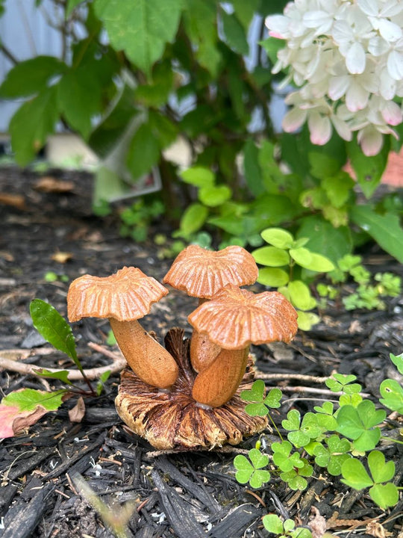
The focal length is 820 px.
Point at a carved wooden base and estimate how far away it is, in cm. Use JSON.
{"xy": [182, 408], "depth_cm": 43.4}
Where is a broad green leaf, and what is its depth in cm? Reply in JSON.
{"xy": [33, 125], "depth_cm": 71.3}
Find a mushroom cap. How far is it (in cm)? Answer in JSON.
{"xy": [245, 317], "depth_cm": 38.1}
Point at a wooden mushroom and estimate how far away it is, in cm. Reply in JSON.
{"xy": [207, 284], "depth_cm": 41.7}
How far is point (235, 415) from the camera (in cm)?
43.2
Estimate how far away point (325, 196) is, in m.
0.617
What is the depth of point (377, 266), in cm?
70.1
